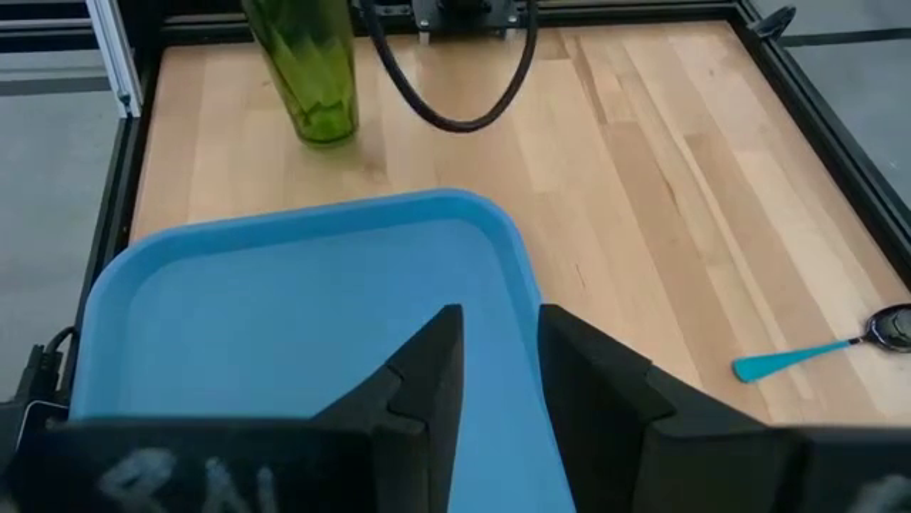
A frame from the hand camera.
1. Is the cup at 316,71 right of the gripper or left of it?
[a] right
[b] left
b
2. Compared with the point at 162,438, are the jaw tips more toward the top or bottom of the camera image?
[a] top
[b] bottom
a
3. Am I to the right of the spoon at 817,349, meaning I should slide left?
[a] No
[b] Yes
a
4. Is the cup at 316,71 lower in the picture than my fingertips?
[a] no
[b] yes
a
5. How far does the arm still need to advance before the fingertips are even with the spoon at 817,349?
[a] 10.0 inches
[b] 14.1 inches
a
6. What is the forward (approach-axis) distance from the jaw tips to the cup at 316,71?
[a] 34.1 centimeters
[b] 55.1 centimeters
a
